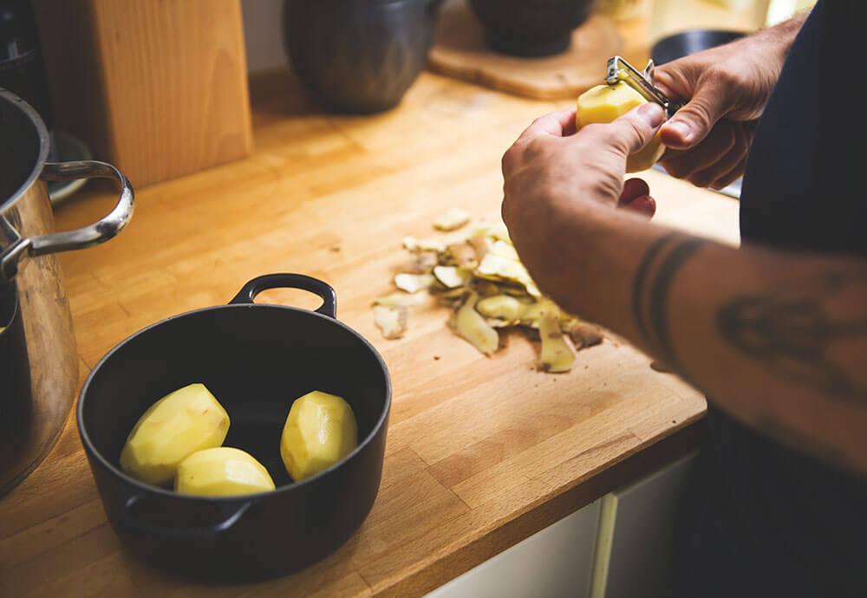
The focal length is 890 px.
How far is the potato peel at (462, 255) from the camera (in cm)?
91.2
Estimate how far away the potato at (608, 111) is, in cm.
71.1
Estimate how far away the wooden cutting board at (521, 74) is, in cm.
136.0
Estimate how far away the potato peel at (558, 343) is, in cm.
81.3
